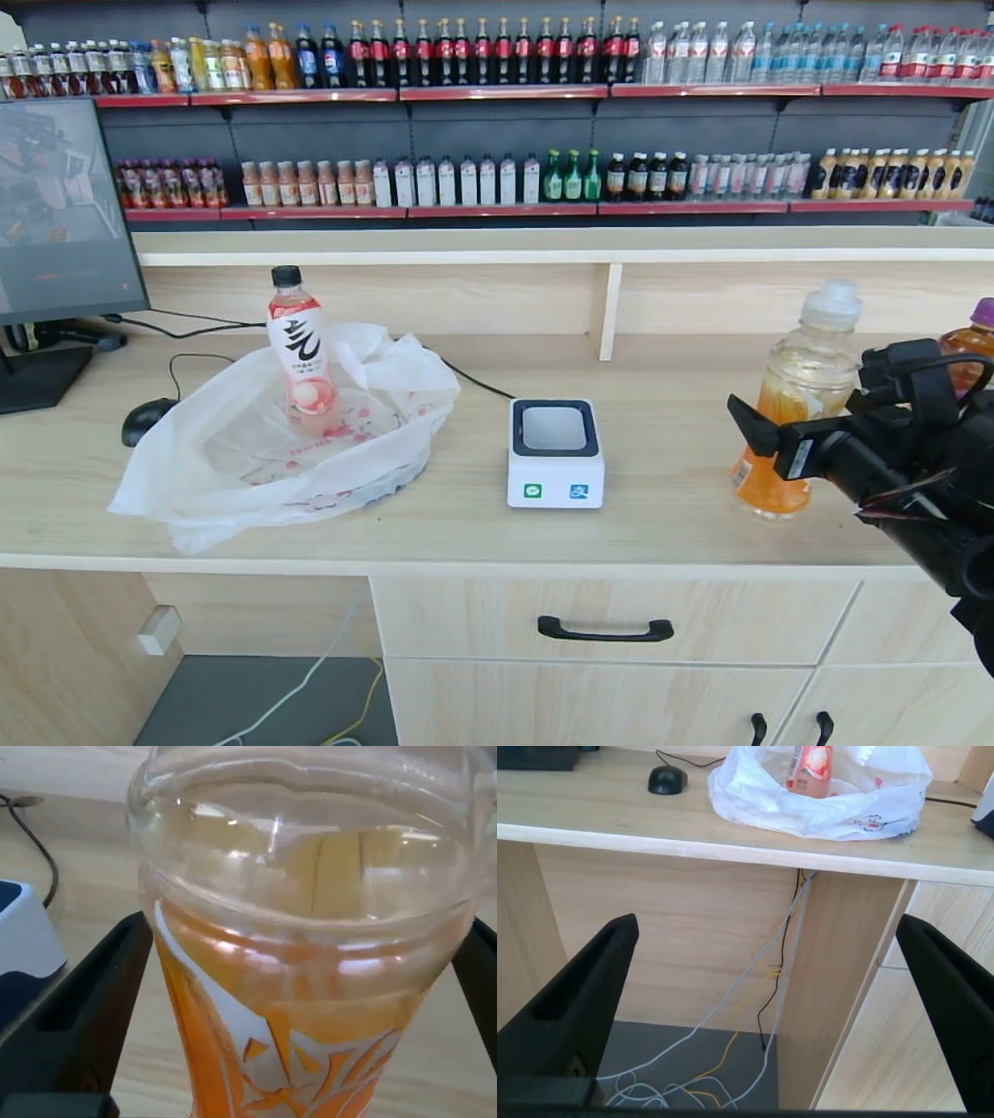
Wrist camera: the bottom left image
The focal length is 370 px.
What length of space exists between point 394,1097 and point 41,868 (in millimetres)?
390

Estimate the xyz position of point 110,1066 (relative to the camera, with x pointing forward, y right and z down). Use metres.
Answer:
(0.089, -0.032, 0.032)

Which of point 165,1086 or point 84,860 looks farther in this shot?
point 84,860

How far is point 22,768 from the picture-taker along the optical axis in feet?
1.880

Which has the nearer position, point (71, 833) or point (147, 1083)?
point (147, 1083)

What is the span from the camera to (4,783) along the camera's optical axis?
59.7 centimetres

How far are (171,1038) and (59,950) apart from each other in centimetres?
10.3

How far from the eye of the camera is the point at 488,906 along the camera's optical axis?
34.9 centimetres

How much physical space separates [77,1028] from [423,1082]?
0.652 feet

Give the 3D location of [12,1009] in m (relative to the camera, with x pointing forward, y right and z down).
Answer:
(0.233, -0.143, 0.047)

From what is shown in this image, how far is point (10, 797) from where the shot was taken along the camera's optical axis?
57.3cm

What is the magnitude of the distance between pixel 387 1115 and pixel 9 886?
255 mm

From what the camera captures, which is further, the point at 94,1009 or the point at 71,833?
the point at 71,833

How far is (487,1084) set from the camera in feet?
0.673

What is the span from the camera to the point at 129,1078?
0.694 feet

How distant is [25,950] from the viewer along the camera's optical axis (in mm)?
234

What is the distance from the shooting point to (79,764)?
545 millimetres

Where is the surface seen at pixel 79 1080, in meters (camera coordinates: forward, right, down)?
(0.074, -0.033, 0.029)

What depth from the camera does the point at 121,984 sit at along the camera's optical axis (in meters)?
0.096

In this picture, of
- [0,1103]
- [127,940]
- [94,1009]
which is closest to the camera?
[0,1103]

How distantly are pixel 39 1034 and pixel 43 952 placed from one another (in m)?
0.197

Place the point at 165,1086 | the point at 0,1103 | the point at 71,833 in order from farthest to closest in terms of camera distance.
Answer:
the point at 71,833 → the point at 165,1086 → the point at 0,1103

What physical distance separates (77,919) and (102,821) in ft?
0.723
